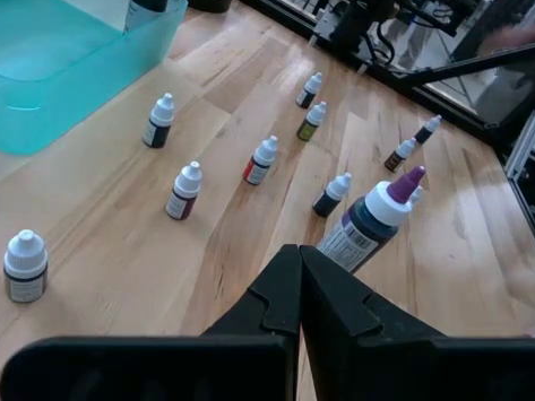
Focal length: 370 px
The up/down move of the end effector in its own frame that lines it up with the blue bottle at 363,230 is 4.3 cm down.
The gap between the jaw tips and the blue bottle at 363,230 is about 13.6 cm.
